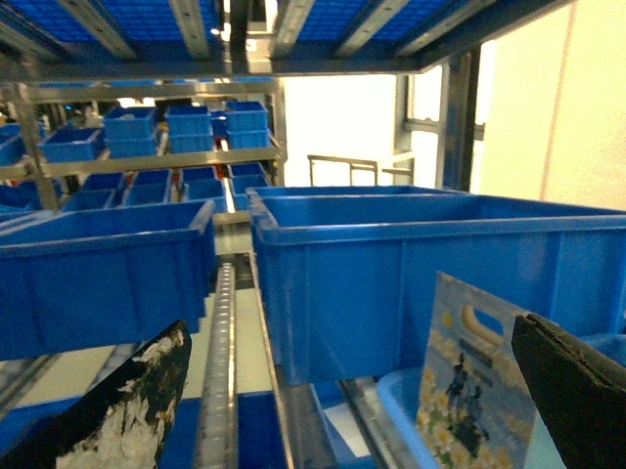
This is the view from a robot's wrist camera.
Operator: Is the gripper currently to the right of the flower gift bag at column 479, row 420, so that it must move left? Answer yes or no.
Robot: No.
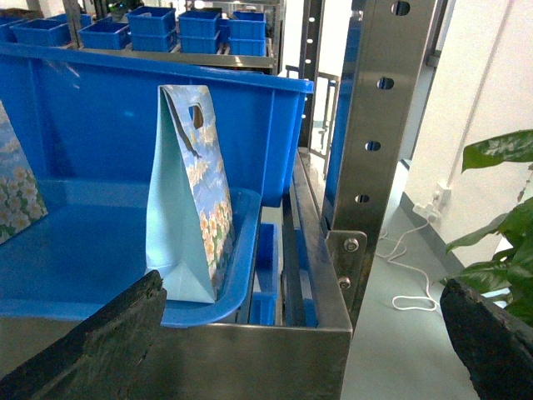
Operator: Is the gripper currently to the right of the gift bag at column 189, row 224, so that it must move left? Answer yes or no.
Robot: Yes.
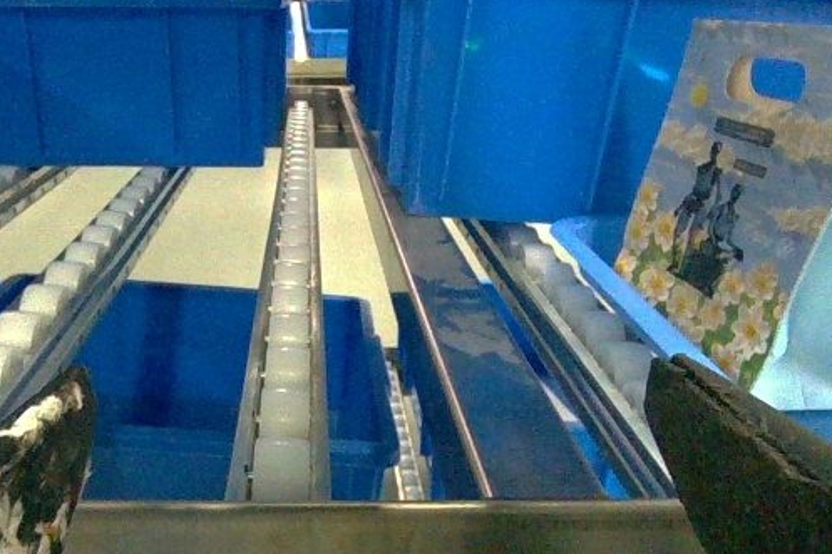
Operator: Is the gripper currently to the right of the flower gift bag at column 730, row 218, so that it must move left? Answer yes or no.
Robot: No.
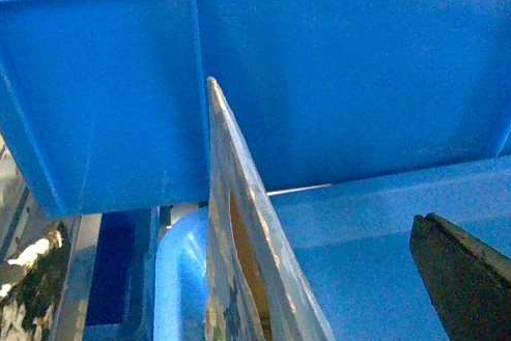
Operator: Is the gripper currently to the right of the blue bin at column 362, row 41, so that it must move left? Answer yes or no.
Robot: No.
